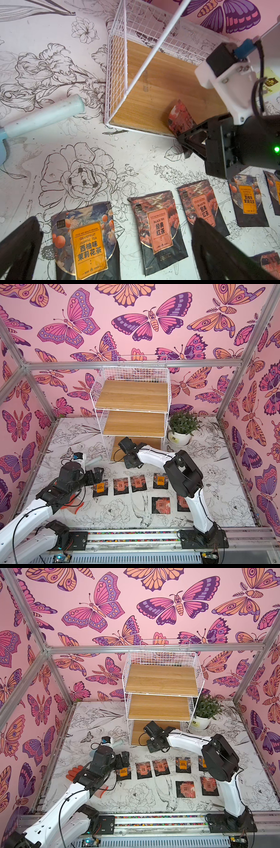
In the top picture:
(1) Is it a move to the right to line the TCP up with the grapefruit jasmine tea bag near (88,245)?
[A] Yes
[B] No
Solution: [B] No
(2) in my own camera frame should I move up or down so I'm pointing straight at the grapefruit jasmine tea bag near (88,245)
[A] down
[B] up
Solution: [A] down
